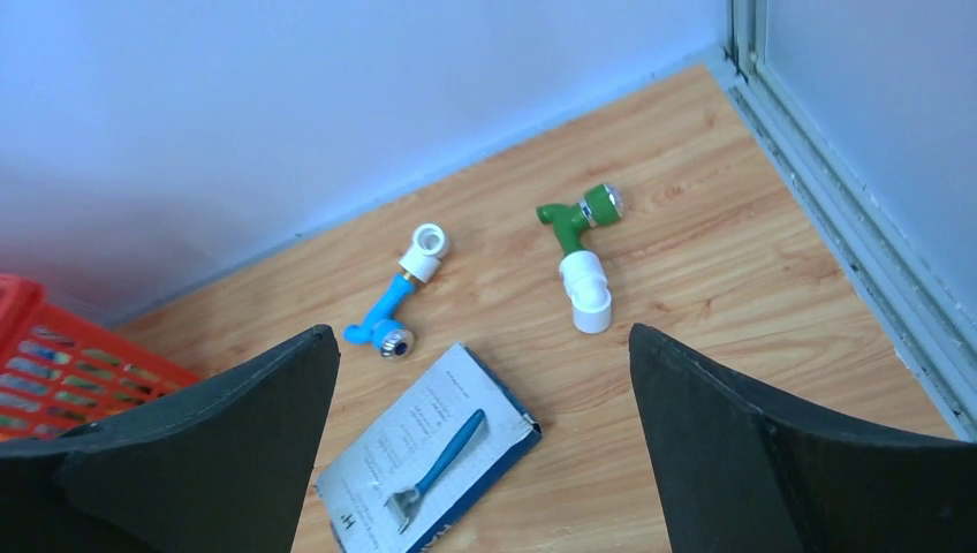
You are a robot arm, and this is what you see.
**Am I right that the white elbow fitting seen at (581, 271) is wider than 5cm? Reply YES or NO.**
NO

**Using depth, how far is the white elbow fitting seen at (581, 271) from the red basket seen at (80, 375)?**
50.2cm

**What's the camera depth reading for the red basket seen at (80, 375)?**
48.8cm

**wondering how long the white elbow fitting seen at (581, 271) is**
7.4cm

